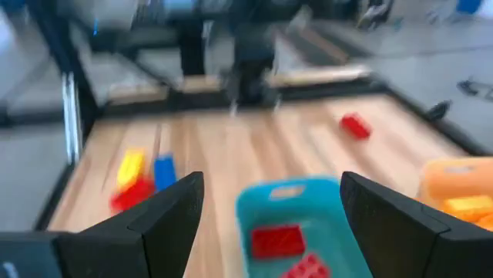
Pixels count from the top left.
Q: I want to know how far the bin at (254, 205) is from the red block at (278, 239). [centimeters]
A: 5.3 centimetres
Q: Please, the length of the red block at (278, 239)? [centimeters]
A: 6.5 centimetres
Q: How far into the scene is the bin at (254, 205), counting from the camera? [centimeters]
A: 31.8 centimetres
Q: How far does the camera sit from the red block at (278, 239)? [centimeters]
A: 31.4 centimetres
